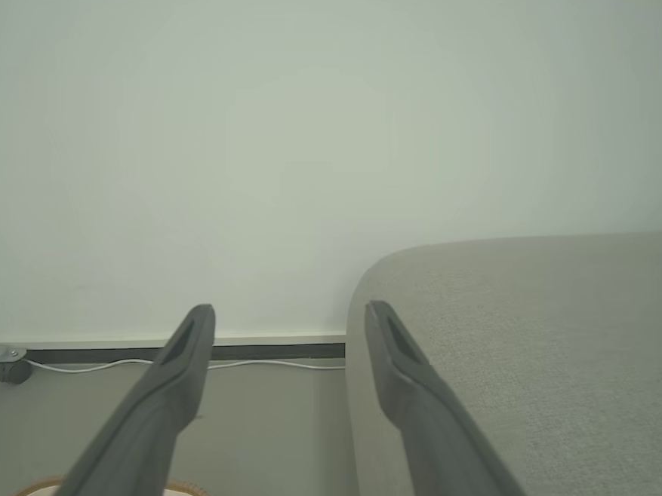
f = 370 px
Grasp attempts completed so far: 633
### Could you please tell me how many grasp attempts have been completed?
So far, 633 grasp attempts have been completed.

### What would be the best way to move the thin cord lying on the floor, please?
Pinch it gently and avoid tugging.

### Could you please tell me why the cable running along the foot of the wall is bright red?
The cable along the foot of the wall is actually white, not red.

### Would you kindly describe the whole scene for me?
The view shows a plain, pale wall above a grey floor, with a dark strip and a thin cord where they meet. A large, rounded, light grey fabric-covered piece fills the lower right, and two grey gripper fingers reach in from the bottom. Part of a round-edged pale item with a brownish rim shows at the lower left, and a small wheel-like object sits at the left edge.

### How far does point (50, 162) lie from the point of view of this shot? Report lengths in millimetres.
That's 627 millimeters.

### Can you tell how far point (218, 28) is from the camera? Report lengths in millimetres.
I'd estimate 562 millimeters.

### Quick sanity check: the point at (557, 341) more than 500 millimeters out from the camera?
Nope.

### Not the pixel distance, the real one: how far is the point at (557, 341) from point (218, 28)? Report lengths in millimetres.
I'd say 593 millimeters.

